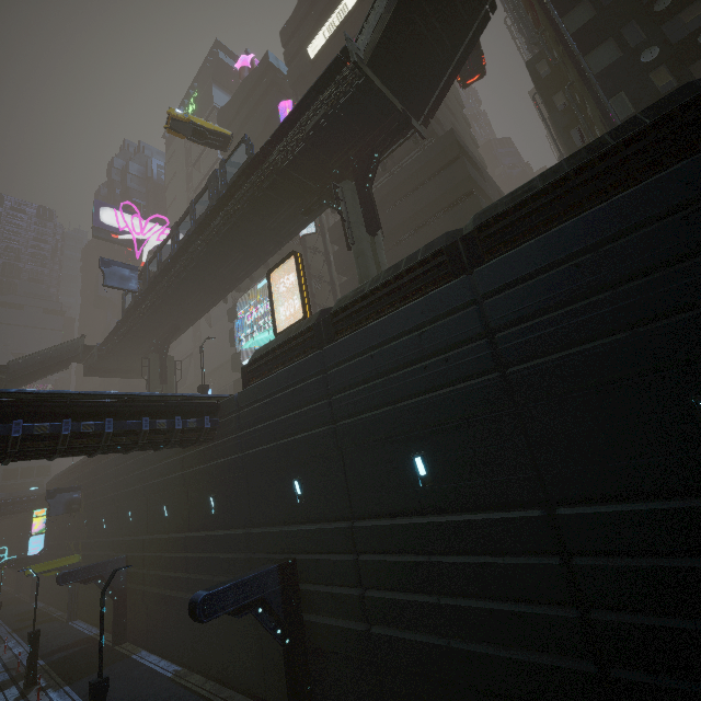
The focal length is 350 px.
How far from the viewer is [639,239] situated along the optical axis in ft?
23.2

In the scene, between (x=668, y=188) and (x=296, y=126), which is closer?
(x=668, y=188)

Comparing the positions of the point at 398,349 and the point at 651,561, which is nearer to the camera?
the point at 651,561

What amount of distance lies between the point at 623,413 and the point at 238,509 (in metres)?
14.9

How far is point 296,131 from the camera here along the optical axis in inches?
680

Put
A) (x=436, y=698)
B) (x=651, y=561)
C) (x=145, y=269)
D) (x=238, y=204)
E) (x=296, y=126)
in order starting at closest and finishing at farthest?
1. (x=651, y=561)
2. (x=436, y=698)
3. (x=296, y=126)
4. (x=238, y=204)
5. (x=145, y=269)

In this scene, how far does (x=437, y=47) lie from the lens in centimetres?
1608

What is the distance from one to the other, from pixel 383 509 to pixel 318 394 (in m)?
4.48

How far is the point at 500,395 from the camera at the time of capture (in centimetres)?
854

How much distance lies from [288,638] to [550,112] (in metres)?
30.8

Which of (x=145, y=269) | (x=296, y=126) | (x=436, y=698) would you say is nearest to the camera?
(x=436, y=698)

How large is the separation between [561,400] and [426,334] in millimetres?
3737

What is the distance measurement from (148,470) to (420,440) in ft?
67.1

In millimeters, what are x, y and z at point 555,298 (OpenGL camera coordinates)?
(4671, 1183, -7973)

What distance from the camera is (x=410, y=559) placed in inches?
381

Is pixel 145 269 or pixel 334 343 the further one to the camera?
pixel 145 269

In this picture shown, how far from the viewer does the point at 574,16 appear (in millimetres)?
17938

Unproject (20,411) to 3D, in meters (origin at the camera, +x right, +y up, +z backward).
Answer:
(-11.39, -2.10, -12.09)

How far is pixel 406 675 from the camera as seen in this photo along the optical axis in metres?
9.53

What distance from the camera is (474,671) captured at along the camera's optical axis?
8.20m

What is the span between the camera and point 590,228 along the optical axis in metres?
7.67

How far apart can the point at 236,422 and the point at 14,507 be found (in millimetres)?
51614

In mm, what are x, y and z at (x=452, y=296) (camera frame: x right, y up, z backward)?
(2833, 1500, -9695)
